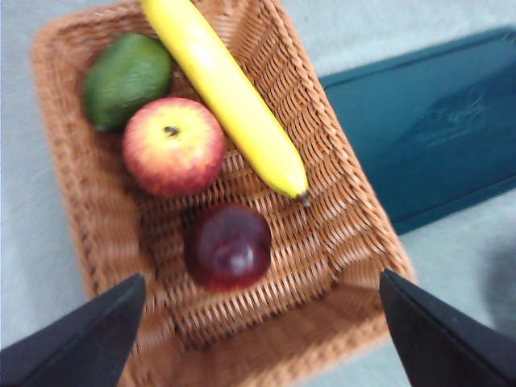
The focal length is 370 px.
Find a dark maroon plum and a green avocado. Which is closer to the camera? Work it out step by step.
Dark maroon plum: pixel (230, 247), depth ≈ 22.9 cm
Green avocado: pixel (126, 77), depth ≈ 26.7 cm
Compare the depths: 22.9 < 26.7
Answer: dark maroon plum
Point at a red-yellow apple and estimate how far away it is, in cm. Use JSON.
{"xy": [172, 145], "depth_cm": 23.9}
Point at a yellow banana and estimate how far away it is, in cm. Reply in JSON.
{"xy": [230, 92], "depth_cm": 28.1}
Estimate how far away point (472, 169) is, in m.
0.345
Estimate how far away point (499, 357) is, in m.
0.073
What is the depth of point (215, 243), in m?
0.231
